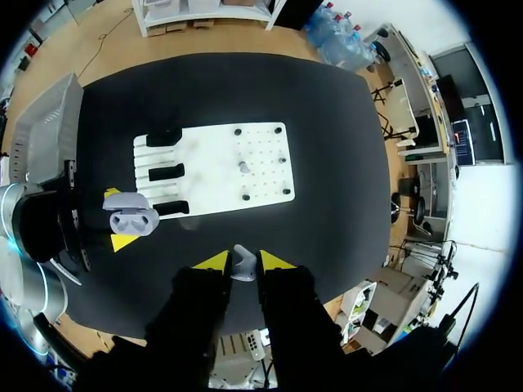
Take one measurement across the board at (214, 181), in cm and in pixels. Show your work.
Physical span ≈ 15.7 cm
Opposite edges: (208, 126), (218, 212)
Span in the image = sqrt((218 - 208)^2 + (212 - 126)^2) = 87 px
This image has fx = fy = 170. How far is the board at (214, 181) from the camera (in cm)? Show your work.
Distance = focal length * physical span / span in the image = 170 * 15.7 / 87 = 30.7 cm
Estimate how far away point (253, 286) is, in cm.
32.9
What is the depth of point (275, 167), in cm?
32.6
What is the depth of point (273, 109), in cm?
32.6
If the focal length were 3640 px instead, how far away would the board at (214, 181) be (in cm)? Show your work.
Distance = focal length * physical span / span in the image = 3640 * 15.7 / 87 = 656.9 cm
